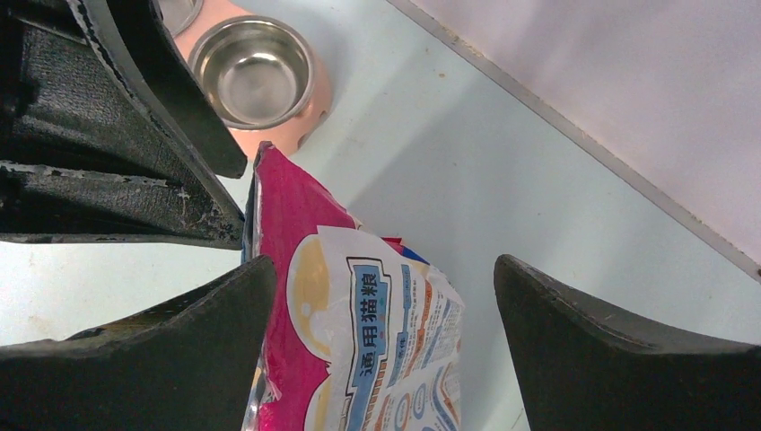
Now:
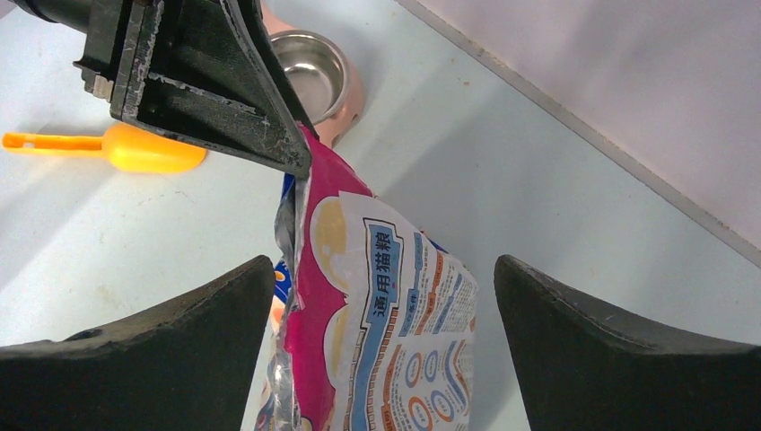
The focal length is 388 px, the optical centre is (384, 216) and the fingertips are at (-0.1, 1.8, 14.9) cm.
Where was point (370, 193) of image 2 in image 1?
[352, 223]
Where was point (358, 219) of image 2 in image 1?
[341, 260]
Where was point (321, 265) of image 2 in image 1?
[300, 331]
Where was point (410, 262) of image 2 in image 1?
[398, 303]
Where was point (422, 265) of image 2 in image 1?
[410, 302]
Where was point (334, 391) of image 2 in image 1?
out of view
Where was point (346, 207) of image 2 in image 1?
[327, 247]
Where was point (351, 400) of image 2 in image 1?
out of view
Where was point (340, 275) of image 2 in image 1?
[321, 338]
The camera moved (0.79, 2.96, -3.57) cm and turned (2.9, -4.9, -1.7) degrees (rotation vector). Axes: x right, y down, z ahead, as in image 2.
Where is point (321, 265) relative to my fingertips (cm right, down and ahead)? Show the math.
Same point in image 1: (300, 331)
Lens distortion: small
Corrected for the turn = (300, 331) rotated by (-2.9, 4.9, 1.7) degrees = (329, 349)
Disparity in y = 349 - 265 = 84 px
Pixels from centre = 349 - 216 = 133 px
Depth = (focal length * move down - pixels from centre * move ahead) / disparity = (388 * 2.96 - 133 * (-3.57)) / 84 = (1148.48 - (-474.81)) / 84 = 1623.29 / 84 = 19.3 cm
Right of the camera = (x - centre x) * depth / focal length = (321 - 384) * 19.3 / 388 = -3.1 cm
Down from the camera = (y - centre y) * depth / focal length = (265 - 216) * 19.3 / 388 = 2.4 cm
From the fingertips = (right, down, depth) - fingertips = (-3.1, 2.4, 19.3) - (-0.1, 1.8, 14.9) = (-3.0, 0.6, 4.4) cm
Would the fingertips close on that exact spot? no
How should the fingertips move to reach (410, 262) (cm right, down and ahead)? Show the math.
Same point in image 1: (398, 303)
Lens distortion: small
Corrected for the turn = (398, 303) rotated by (-2.9, 4.9, 1.7) degrees = (429, 325)
Disparity in y = 325 - 262 = 63 px
Pixels from centre = 325 - 216 = 109 px
Depth = (focal length * move down - pixels from centre * move ahead) / disparity = (388 * 2.96 - 109 * (-3.57)) / 63 = (1148.48 - (-389.13)) / 63 = 1537.61 / 63 = 24.4 cm
Right of the camera = (x - centre x) * depth / focal length = (410 - 384) * 24.4 / 388 = 1.6 cm
Down from the camera = (y - centre y) * depth / focal length = (262 - 216) * 24.4 / 388 = 2.9 cm
From the fingertips = (right, down, depth) - fingertips = (1.6, 2.9, 24.4) - (-0.1, 1.8, 14.9) = (1.7, 1.1, 9.5) cm
Would the fingertips close on that exact spot? no
